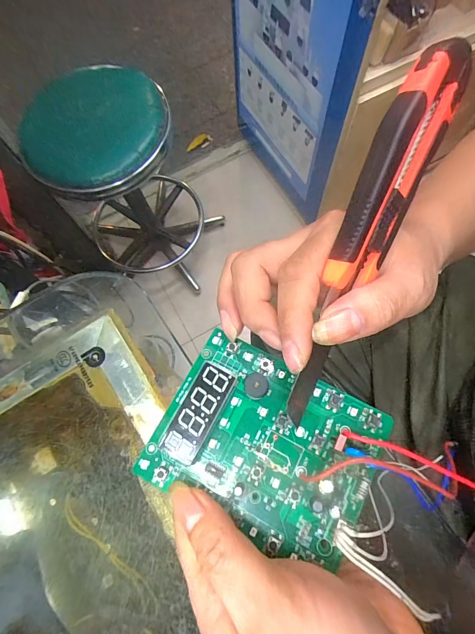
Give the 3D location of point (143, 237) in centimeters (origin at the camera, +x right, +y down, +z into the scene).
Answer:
(-32.6, -27.5, 118.2)

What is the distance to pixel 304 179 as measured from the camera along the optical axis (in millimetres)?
1053

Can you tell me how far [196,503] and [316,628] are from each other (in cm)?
6.6

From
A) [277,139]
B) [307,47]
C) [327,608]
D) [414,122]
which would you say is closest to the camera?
[327,608]

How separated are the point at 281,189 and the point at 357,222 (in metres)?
1.320

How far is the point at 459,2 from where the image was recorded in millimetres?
792

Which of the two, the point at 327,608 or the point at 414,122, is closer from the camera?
the point at 327,608

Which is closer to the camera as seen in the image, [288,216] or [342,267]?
[342,267]

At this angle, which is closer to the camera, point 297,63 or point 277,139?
point 297,63

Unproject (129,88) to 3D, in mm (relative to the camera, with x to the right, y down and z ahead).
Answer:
(-227, -478, 712)

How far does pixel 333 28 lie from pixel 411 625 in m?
0.862

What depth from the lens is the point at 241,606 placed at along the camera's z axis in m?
0.135

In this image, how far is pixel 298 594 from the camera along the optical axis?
0.133 meters

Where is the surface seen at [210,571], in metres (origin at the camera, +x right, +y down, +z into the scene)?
(-0.011, 0.109, 0.145)

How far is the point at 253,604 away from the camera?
133 millimetres

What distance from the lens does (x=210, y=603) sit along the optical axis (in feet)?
0.481

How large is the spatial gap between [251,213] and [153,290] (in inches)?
18.61

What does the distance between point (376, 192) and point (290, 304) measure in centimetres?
6.7

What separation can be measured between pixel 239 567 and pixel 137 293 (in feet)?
3.483

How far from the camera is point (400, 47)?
0.705 meters

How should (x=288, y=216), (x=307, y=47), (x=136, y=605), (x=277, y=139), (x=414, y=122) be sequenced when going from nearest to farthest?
(x=414, y=122) → (x=136, y=605) → (x=307, y=47) → (x=277, y=139) → (x=288, y=216)

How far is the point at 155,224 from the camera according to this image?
1111 mm

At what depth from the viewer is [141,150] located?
26.97 inches
